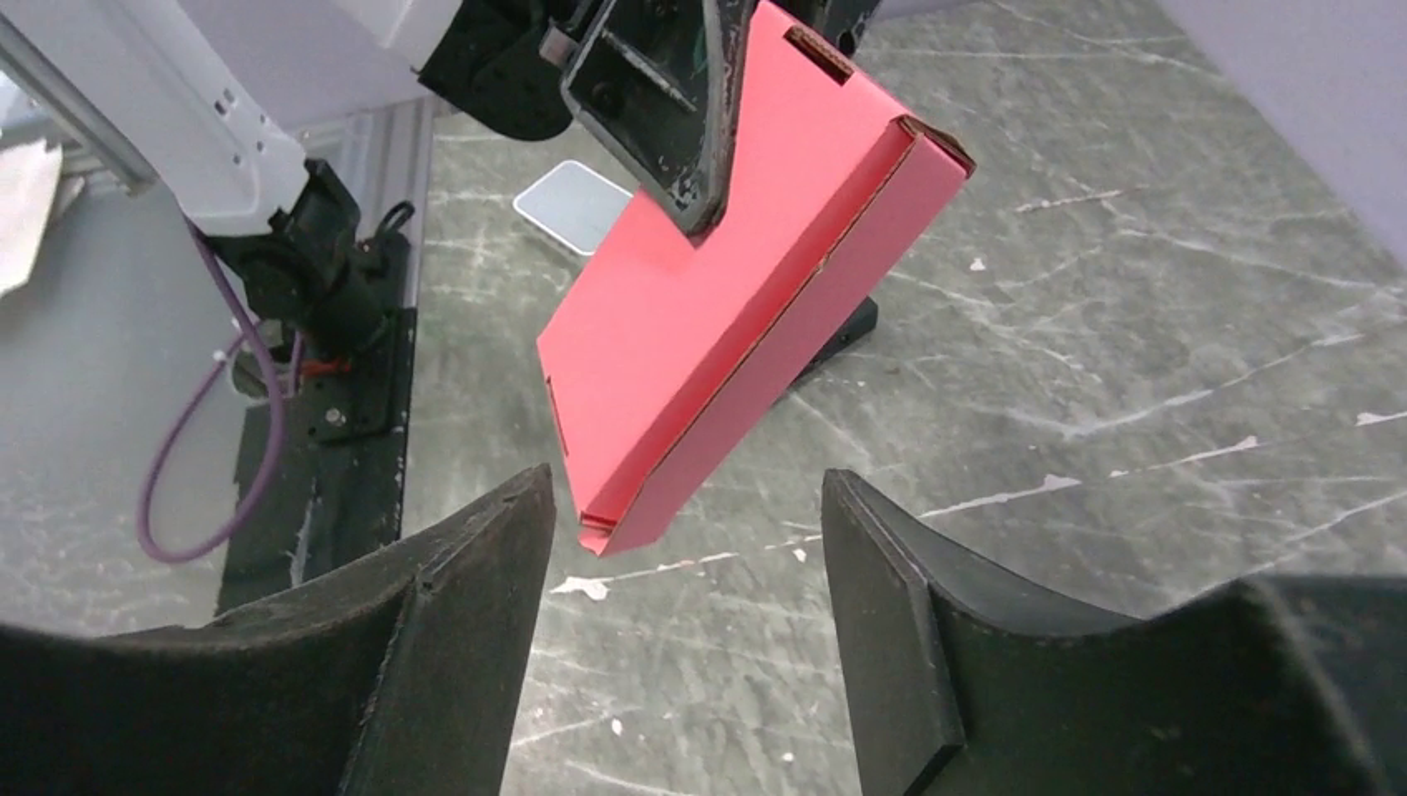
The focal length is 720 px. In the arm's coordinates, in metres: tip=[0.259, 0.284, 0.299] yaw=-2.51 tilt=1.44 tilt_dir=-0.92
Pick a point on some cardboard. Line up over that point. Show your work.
Cardboard: pixel (691, 324)
Where the gripper would land: (768, 716)
Offset right in the image ≈ -0.001 m
Offset up in the image ≈ 0.044 m
Image right, in the arm's axes = (cos(yaw), sin(yaw)) = (cos(-2.51), sin(-2.51)) = (-0.807, -0.590)
Image up, in the arm's axes = (-sin(yaw), cos(yaw)) = (0.590, -0.807)
Move = offset right * image right + offset up * image up = -0.001 * (-0.807, -0.590) + 0.044 * (0.590, -0.807) = (0.027, -0.035) m
Target = tip + move = (0.259, 0.284) + (0.027, -0.035) = (0.286, 0.249) m
Length of the move = sqrt(0.027^2 + (-0.035)^2) = 0.044 m
Lined up before moving (within 0.02 m)? 0.044 >= 0.02, so no
